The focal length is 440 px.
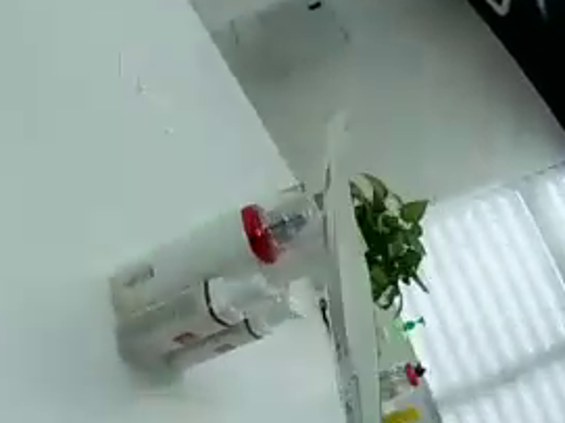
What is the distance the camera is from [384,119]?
301.7 cm

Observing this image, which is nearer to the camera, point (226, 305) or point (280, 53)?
point (226, 305)

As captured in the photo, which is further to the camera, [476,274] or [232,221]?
[476,274]

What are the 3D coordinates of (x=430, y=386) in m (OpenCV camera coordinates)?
(0.834, 1.008, 2.293)

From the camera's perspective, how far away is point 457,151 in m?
2.796

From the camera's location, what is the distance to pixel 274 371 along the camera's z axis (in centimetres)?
57.9

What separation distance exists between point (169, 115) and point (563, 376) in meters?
2.576

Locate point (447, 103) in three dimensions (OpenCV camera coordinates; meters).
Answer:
(1.145, -0.808, 2.956)

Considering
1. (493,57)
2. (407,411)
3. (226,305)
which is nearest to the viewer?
(226,305)

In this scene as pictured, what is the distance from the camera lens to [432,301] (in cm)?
248.0

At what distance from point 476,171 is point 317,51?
5.221 ft

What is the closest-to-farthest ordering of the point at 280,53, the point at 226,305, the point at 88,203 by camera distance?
the point at 226,305 → the point at 88,203 → the point at 280,53

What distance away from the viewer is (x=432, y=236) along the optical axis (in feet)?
8.620

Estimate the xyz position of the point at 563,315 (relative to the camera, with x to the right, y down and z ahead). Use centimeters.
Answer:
(168.8, 60.5, 221.9)

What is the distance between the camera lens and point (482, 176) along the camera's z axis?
2.686 meters

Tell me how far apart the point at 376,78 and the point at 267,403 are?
3023mm

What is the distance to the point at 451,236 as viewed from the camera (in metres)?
2.596

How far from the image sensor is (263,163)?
1.202 metres

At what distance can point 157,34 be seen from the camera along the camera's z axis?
26.49 inches

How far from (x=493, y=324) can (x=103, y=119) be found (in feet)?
8.203

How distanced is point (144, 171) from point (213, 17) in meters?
2.754

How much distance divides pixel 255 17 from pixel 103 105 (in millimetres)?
3642

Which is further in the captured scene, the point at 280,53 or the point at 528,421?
the point at 280,53
